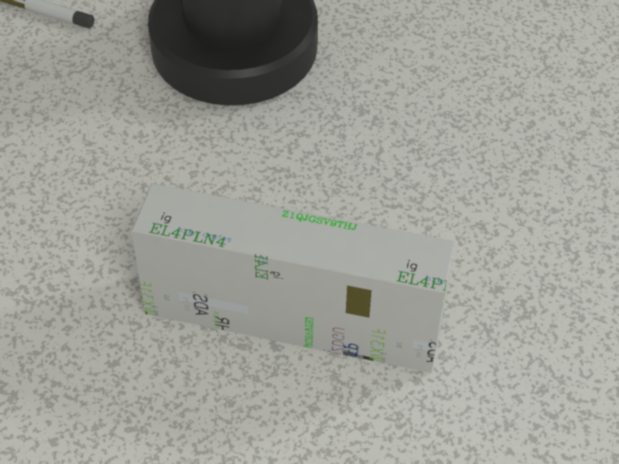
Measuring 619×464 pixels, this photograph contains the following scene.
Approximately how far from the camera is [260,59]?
34.37 inches

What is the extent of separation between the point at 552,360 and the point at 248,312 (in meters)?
0.188

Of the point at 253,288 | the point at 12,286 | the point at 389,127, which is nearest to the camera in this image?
the point at 253,288

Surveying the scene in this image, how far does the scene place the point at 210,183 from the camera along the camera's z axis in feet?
2.785

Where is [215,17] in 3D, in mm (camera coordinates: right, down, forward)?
(-64, -147, 859)

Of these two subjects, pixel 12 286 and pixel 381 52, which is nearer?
pixel 12 286

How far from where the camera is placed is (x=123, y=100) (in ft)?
2.940

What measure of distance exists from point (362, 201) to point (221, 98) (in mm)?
130

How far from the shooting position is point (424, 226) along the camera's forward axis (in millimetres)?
827

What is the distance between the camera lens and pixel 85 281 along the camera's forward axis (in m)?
0.797

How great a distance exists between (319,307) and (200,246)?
0.079 metres

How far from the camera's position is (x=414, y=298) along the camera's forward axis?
0.702 m

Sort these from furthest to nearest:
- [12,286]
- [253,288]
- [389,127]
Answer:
[389,127] > [12,286] > [253,288]

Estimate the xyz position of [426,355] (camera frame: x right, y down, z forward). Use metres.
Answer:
(0.069, 0.073, 0.743)

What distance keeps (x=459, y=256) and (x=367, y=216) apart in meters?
0.067

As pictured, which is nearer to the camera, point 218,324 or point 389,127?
point 218,324

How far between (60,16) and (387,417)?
0.410 metres

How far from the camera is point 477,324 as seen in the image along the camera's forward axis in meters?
0.780

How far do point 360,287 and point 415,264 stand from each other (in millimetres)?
33

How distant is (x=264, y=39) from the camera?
2.900ft

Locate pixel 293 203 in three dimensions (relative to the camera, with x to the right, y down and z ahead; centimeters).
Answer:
(-1.1, -1.9, 83.9)

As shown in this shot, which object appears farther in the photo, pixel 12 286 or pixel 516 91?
pixel 516 91

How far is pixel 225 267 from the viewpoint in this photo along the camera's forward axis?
722 millimetres
